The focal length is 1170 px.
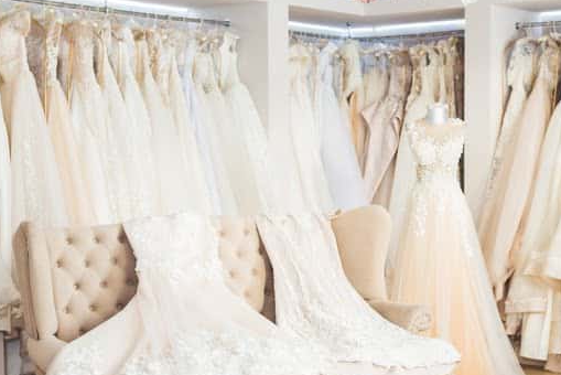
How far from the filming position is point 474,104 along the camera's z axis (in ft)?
22.5

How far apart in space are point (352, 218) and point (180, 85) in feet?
4.91

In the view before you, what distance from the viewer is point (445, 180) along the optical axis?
566 cm

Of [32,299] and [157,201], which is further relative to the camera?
[157,201]

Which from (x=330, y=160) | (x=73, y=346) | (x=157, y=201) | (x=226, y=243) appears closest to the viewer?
(x=73, y=346)

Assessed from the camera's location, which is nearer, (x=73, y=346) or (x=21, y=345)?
(x=73, y=346)

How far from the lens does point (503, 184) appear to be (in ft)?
21.8

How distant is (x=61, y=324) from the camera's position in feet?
14.4

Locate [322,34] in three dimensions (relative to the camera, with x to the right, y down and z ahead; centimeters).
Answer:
(27, -98, 757)

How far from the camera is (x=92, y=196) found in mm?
5415

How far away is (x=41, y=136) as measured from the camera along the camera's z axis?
537 cm

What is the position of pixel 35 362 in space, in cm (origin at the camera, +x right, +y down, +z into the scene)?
(-87, 62, 419)

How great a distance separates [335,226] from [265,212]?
1188 millimetres

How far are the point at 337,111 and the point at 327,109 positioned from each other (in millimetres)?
71

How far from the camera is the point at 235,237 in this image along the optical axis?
4.85 metres

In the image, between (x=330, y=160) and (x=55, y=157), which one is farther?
(x=330, y=160)

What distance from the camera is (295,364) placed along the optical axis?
4.07m

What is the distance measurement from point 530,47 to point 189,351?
354 cm

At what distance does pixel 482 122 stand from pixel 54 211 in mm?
2710

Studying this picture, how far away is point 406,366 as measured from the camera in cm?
439

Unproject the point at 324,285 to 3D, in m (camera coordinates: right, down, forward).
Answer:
(0.18, 0.40, 4.83)

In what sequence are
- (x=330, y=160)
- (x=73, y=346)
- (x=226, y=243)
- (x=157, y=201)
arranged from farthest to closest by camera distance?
(x=330, y=160), (x=157, y=201), (x=226, y=243), (x=73, y=346)

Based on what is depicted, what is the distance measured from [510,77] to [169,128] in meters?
2.08
